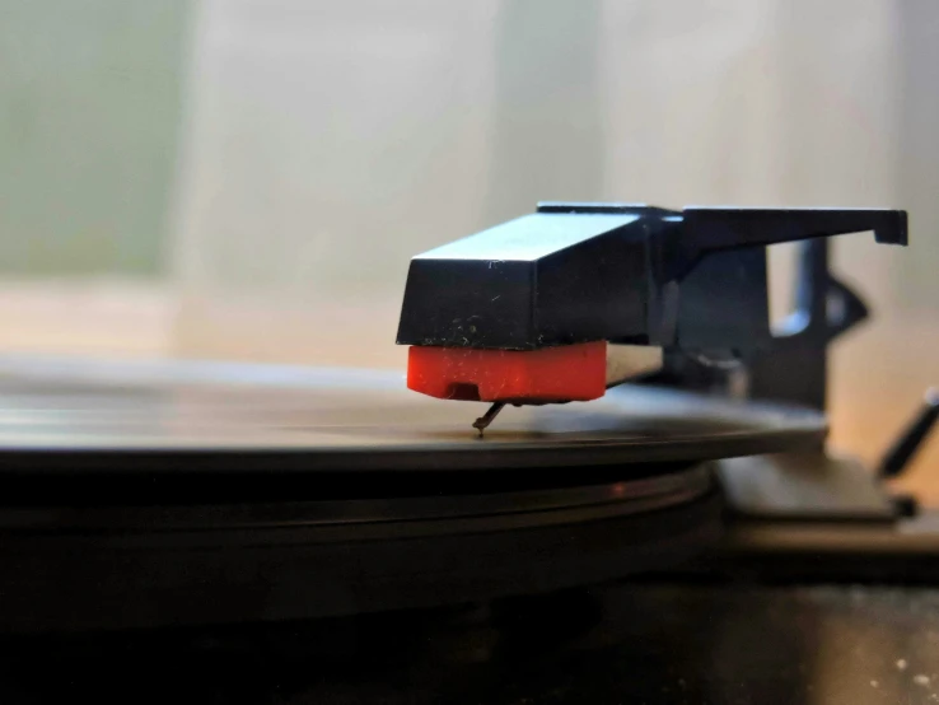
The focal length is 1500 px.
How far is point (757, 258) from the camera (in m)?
0.165
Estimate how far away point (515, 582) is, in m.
0.139
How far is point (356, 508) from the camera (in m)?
0.132
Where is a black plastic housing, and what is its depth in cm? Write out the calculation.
Position in the image: (615, 276)
Edges: (405, 303), (905, 238)
Span in pixels = √((905 - 405)² + (303 - 238)²) = 504 px
Real span ≈ 5.0 cm
Depth = focal length · real span / span in pixels = 1500 · 5.0 / 504 = 14.9 cm
